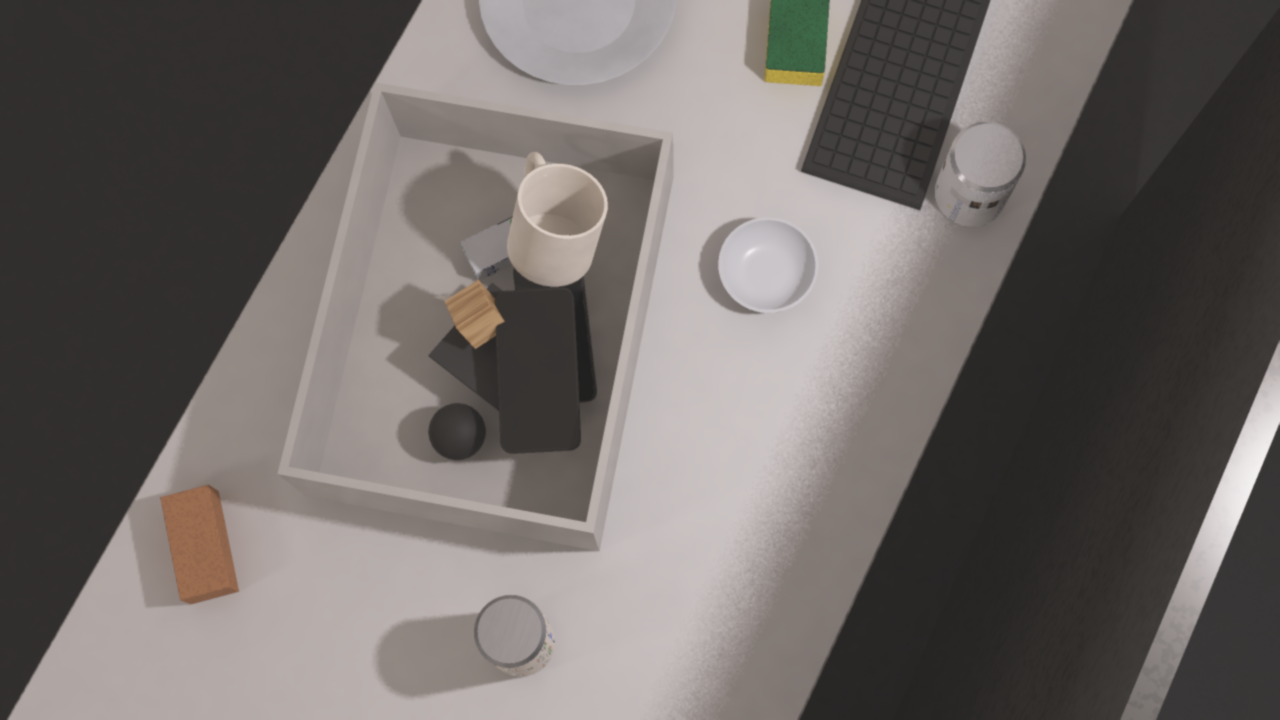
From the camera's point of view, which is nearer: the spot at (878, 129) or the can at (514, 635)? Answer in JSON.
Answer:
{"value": "can at (514, 635)"}
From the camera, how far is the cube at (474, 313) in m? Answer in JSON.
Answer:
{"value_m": 1.6}
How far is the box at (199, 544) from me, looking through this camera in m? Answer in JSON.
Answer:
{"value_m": 1.6}
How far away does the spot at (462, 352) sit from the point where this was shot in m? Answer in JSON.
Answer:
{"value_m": 1.6}
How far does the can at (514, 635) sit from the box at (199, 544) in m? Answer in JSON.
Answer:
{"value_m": 0.3}
